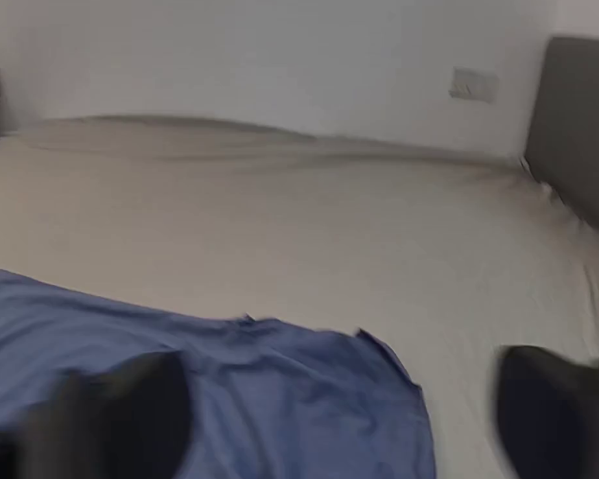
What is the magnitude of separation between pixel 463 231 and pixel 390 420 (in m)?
0.51

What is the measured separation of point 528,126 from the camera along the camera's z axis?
1167 mm

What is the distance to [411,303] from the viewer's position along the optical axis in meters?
0.55

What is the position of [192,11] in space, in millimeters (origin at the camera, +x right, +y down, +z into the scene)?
(-385, -759, 1069)

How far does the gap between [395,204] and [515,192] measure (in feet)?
1.42

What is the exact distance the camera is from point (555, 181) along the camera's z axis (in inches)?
38.70

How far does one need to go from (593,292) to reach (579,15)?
37.31 inches

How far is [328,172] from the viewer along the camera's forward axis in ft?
3.20

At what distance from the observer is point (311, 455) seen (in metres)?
0.34

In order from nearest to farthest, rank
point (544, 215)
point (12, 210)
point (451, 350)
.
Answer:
point (451, 350), point (12, 210), point (544, 215)

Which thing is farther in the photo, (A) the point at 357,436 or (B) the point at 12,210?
(B) the point at 12,210

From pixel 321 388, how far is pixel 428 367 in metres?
0.15

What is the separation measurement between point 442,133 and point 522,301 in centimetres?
84.9

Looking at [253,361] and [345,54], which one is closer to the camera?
[253,361]

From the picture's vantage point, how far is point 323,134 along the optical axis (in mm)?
1264

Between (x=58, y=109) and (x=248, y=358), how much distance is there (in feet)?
4.75

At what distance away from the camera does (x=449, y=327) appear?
1.663 feet

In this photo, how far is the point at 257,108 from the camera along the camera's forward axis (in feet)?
4.07

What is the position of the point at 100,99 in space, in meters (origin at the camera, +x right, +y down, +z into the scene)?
(-0.795, -0.520, 1.254)

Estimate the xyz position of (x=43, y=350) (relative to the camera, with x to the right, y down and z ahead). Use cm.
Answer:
(-34.1, 15.5, 40.8)

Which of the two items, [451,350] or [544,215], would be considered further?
[544,215]

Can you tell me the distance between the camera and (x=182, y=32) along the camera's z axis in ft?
3.64

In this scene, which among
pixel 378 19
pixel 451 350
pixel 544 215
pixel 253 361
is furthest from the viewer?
pixel 378 19
